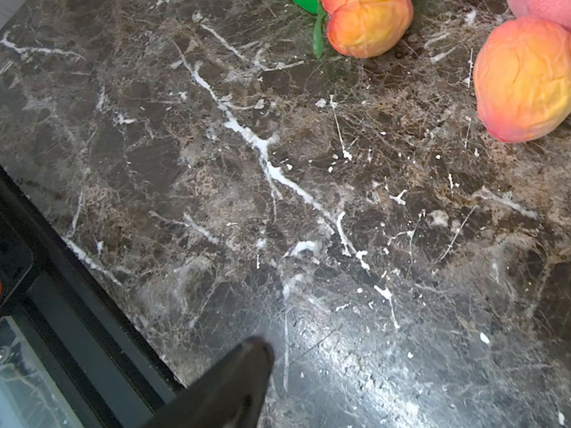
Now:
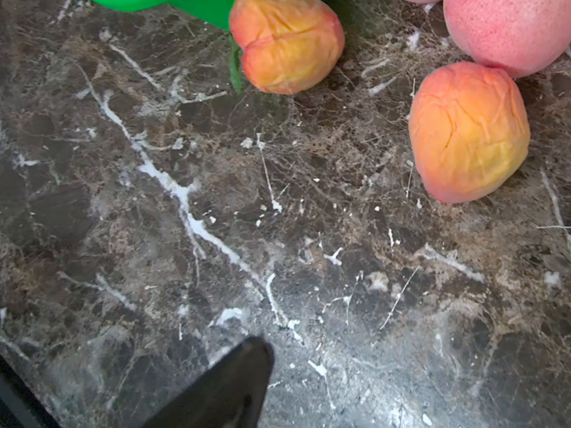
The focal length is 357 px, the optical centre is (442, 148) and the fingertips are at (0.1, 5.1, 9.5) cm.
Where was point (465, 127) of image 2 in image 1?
[531, 64]
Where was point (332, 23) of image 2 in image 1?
out of view
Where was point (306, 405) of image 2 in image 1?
[372, 325]
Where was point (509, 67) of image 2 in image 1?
[565, 25]
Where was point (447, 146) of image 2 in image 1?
[514, 81]
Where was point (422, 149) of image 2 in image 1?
[489, 87]
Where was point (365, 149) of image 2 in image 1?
[427, 107]
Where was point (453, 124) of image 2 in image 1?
[521, 61]
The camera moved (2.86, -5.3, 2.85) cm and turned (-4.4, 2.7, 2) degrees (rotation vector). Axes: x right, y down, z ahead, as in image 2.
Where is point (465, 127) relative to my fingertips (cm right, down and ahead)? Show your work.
Same point in image 1: (531, 64)
Lens distortion: small
With the camera's turn undone = (531, 64) rotated by (4.4, -2.7, -2) degrees = (512, 33)
Parallax in y = 33 − 127 = -94 px
Pixels from centre = 33 − 148 = -115 px
Depth = (focal length × move down − pixels from centre × move ahead) / parallax = (357 × (-5.3) − (-115) × 2.85) / (-94) = (-1892.1 − (-327.75)) / (-94) = -1564.35 / (-94) = 16.6 cm
Right of the camera = (x − centre x) × depth / focal length = (465 − 442) × 16.6 / 357 = 1.1 cm
Down from the camera = (y − centre y) × depth / focal length = (127 − 148) × 16.6 / 357 = -1.0 cm
Offset = (right, down, depth) − fingertips = (1.1, -1.0, 16.6) − (0.1, 5.1, 9.5) = (1.0, -6.1, 7.1) cm
Is that point where the fingertips would close? no
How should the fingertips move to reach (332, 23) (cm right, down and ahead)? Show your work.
Same point in image 1: out of view, so can't triangulate
Estimated depth ≈ 24.5 cm
Right of the camera ≈ -7.6 cm
Down from the camera ≈ -8.1 cm
Offset = (right, down, depth) − fingertips = (-7.6, -8.1, 24.5) − (0.1, 5.1, 9.5) = (-7.7, -13.2, 15.0) cm
Is that point where the fingertips would close? no
